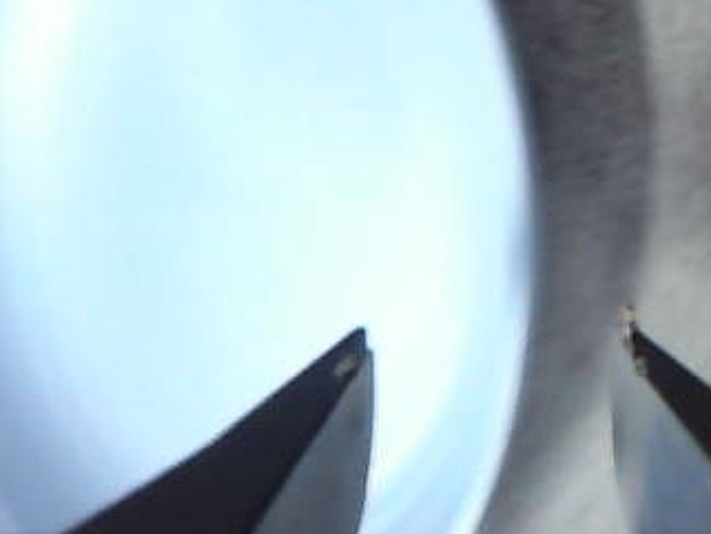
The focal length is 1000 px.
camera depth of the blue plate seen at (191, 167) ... 9.2 inches.
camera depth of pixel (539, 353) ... 7.1 inches.
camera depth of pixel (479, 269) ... 7.1 inches.
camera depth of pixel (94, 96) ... 10.0 inches.
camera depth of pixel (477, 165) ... 7.0 inches.
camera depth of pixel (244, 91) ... 8.6 inches.
